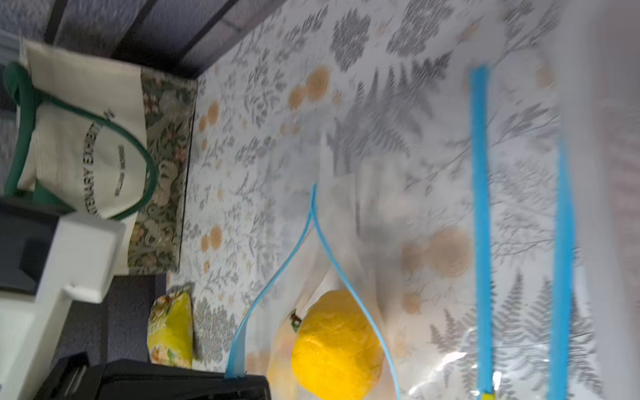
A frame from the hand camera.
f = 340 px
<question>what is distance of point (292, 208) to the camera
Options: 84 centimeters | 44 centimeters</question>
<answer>44 centimeters</answer>
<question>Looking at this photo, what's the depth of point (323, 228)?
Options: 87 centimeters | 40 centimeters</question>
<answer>40 centimeters</answer>
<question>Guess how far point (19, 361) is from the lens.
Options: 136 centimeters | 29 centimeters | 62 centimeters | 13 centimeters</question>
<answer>13 centimeters</answer>
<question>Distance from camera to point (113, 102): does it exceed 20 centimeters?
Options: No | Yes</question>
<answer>Yes</answer>
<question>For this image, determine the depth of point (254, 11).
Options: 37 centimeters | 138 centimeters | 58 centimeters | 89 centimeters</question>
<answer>58 centimeters</answer>
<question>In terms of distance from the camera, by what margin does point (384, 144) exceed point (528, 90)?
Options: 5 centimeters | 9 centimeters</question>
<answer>9 centimeters</answer>
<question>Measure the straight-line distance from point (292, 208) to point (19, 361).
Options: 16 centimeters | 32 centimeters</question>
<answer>32 centimeters</answer>
